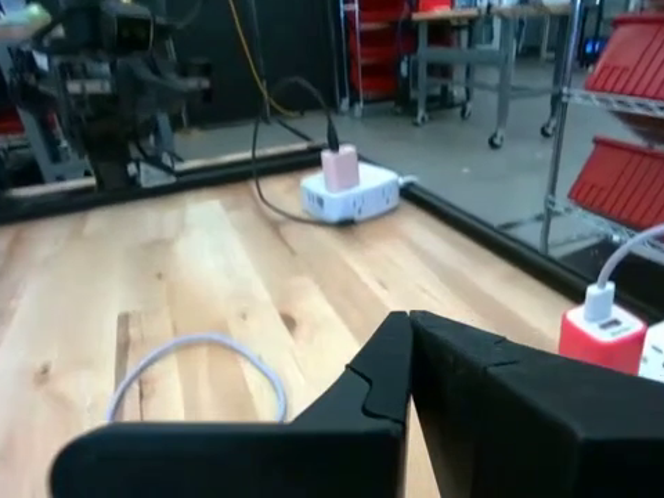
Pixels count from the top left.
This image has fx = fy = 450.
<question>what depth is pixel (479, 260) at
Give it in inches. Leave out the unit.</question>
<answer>17.6</answer>
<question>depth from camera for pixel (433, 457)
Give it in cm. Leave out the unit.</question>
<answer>8.3</answer>
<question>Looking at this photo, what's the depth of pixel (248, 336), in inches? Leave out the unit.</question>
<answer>14.6</answer>
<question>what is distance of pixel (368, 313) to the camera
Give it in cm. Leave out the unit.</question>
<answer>38.5</answer>
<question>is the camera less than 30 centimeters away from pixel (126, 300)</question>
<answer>no</answer>
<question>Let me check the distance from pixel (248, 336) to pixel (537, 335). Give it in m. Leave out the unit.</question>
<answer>0.230</answer>
